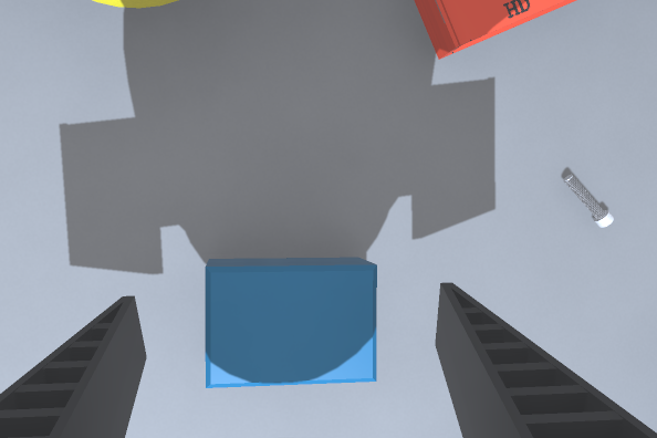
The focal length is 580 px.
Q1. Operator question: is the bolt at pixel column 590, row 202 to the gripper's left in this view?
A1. Nope.

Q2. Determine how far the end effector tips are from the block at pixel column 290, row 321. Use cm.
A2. 0.7 centimeters from the fingertips.

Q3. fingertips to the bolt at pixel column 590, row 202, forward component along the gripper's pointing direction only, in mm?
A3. The bolt at pixel column 590, row 202: 43 millimeters.

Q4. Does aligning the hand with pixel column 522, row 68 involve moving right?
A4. Yep.

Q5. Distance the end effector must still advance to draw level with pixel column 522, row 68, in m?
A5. Roughly 0.061 meters.

